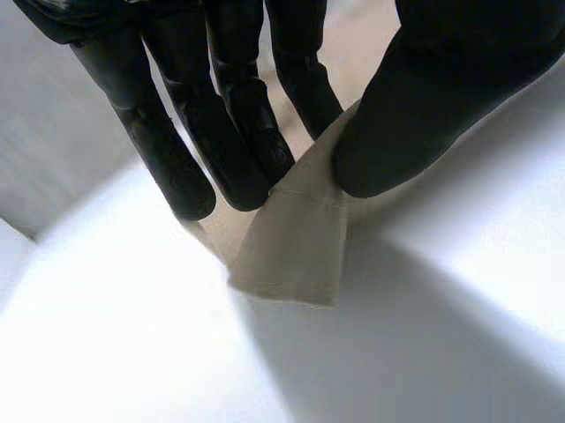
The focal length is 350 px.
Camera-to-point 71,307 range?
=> 0.358 meters
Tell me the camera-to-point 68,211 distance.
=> 0.704 meters
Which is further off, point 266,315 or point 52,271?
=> Point 52,271
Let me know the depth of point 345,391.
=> 0.143 meters
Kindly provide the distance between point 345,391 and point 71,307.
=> 0.328 meters
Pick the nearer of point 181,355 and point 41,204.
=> Point 181,355
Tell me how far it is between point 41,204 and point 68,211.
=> 0.049 meters
